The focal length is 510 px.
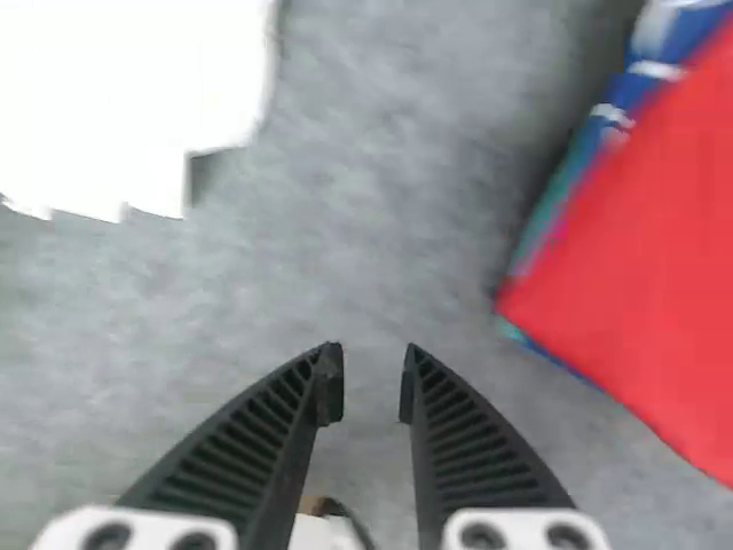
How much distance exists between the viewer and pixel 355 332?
0.237m

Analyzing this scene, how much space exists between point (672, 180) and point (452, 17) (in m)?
0.111

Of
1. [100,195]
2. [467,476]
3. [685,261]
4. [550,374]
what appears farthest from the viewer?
[550,374]

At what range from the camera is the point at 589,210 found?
0.591 ft

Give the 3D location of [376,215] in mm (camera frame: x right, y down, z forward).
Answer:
(-1, -27, 229)

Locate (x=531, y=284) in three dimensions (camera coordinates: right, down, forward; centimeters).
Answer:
(5.4, 0.3, 18.2)

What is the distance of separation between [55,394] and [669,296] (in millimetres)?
256

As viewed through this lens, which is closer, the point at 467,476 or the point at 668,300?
the point at 467,476

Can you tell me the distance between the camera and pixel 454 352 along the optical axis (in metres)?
0.242

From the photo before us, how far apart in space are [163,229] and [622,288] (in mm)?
185

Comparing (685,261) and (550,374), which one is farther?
(550,374)

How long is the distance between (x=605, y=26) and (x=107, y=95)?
0.691ft

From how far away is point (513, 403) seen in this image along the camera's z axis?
0.249 m

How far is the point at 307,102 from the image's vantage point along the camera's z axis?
22.0 cm

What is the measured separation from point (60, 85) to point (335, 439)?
193 mm

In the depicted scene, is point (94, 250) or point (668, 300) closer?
point (668, 300)

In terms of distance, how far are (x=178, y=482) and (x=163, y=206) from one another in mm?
163

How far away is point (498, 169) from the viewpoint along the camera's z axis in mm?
229

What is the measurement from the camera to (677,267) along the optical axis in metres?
0.177

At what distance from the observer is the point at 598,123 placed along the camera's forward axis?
0.200 m

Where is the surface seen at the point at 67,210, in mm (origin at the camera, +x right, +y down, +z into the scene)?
(-132, -28, 220)

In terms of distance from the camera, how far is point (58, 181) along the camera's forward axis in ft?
0.714

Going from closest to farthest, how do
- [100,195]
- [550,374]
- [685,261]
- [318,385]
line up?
[318,385] → [685,261] → [100,195] → [550,374]
